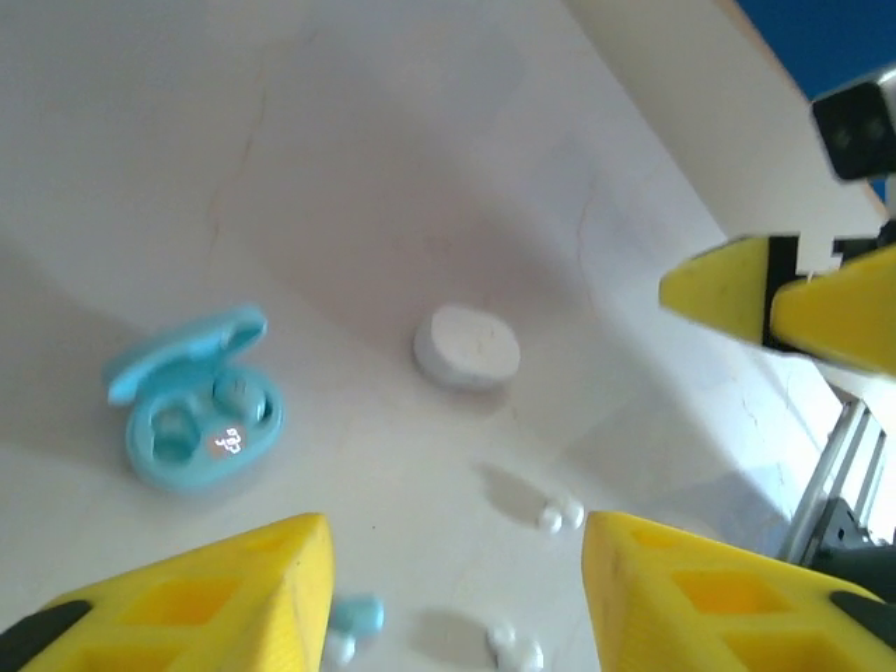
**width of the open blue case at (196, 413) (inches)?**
2.1 inches

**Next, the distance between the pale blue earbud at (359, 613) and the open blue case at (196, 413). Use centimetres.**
9.9 centimetres

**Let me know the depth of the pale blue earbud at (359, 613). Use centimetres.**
21.2 centimetres

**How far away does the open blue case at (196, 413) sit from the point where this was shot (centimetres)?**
20.9 centimetres

